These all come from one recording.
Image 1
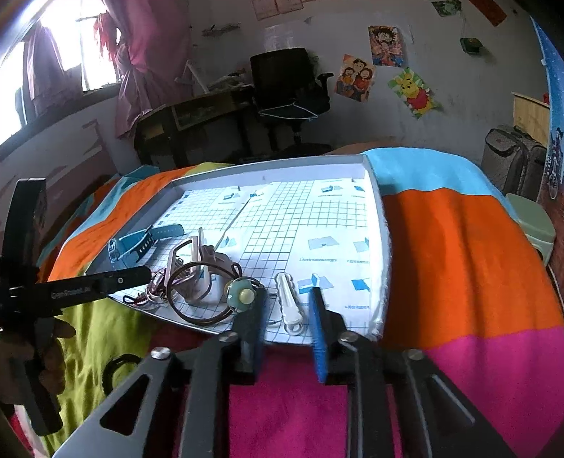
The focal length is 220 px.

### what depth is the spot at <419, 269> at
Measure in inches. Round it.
Depth: 6 inches.

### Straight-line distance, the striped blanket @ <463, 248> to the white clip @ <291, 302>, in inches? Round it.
~6 inches

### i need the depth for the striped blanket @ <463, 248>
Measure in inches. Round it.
Close to 6 inches.

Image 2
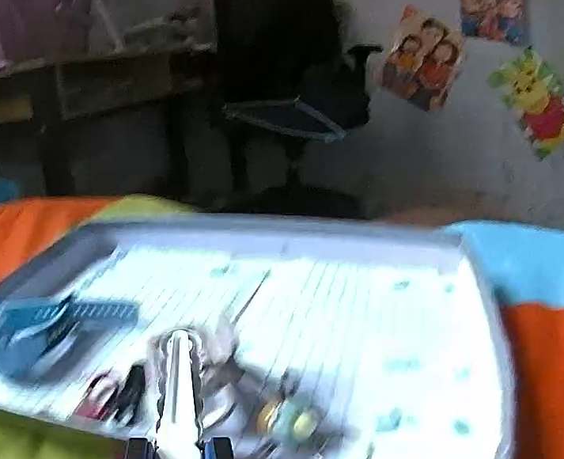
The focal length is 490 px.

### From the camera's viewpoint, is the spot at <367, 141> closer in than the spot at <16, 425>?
Nope.

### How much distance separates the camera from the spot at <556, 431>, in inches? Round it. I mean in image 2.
Depth: 8 inches.

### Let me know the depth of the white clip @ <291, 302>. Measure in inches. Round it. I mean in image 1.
6 inches or so.

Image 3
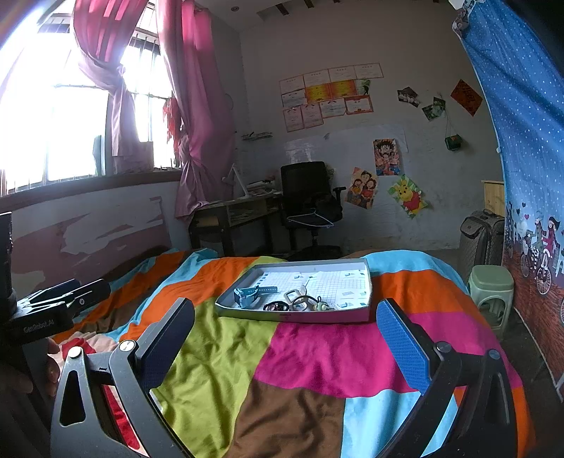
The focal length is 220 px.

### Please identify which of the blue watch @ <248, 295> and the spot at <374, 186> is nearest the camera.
Should be the blue watch @ <248, 295>.

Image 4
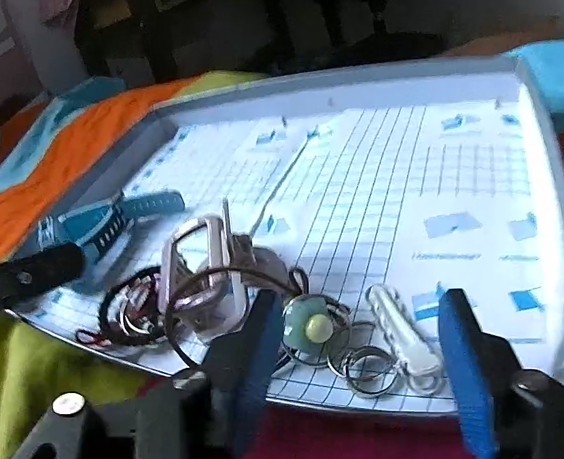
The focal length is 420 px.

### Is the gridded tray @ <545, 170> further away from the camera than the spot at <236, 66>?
Nope.

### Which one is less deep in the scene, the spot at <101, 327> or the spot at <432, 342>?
The spot at <432, 342>, I think.

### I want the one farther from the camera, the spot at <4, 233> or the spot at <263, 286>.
The farther one is the spot at <4, 233>.

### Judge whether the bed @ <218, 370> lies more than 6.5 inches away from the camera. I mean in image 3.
Yep.

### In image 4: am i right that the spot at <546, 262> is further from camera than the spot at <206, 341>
Nope.

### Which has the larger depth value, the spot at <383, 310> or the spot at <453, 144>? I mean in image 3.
The spot at <453, 144>, by depth.

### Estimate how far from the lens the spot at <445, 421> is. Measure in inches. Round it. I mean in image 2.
9 inches, roughly.

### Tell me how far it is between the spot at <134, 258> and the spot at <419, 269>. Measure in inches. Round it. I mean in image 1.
My estimate is 12 inches.

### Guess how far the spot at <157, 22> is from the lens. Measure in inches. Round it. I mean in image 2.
That's 66 inches.

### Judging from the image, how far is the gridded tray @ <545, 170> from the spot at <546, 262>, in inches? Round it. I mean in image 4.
Just about 2 inches.

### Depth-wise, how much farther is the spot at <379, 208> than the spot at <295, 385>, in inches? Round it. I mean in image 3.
Approximately 69 inches.

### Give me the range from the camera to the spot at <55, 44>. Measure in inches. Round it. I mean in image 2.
Roughly 55 inches from the viewpoint.

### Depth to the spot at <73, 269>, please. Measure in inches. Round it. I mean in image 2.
Looks like 16 inches.

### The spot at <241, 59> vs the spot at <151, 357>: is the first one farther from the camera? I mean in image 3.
Yep.

